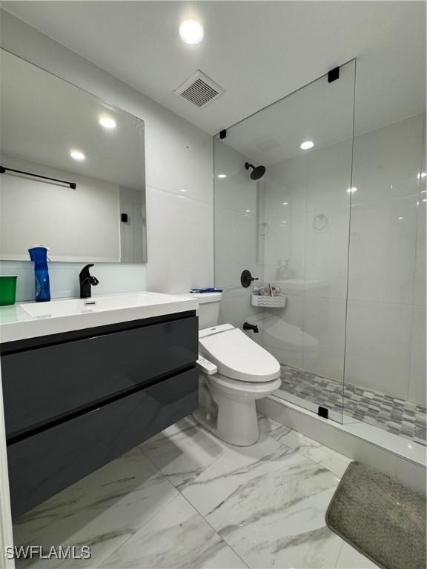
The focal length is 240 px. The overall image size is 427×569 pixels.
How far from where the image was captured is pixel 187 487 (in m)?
1.08

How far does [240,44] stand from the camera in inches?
44.7

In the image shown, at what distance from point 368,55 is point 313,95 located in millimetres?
305

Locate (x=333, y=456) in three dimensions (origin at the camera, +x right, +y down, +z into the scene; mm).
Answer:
(641, 913, 1263)

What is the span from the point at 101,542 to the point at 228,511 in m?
0.48

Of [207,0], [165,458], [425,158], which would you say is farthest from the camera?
[425,158]

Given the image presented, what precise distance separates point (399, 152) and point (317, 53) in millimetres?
951

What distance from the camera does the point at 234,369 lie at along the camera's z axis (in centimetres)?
120

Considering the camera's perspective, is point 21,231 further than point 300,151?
No

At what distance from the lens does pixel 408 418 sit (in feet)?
4.73

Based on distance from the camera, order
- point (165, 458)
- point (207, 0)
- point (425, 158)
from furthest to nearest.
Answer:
1. point (425, 158)
2. point (165, 458)
3. point (207, 0)

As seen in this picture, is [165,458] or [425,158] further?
[425,158]

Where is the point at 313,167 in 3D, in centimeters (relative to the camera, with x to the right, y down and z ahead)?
(80, -94, 189)

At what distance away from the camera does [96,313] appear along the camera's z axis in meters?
0.76

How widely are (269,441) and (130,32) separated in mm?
2192

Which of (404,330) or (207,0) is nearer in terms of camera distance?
(207,0)

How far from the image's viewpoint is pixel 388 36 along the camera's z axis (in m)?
1.09

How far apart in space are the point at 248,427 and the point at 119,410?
81 centimetres

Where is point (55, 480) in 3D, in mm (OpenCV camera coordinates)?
(-466, 577, 699)

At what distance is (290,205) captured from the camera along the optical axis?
201 cm

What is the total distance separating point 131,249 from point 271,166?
139cm

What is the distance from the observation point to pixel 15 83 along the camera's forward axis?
3.33ft

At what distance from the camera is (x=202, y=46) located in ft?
3.75
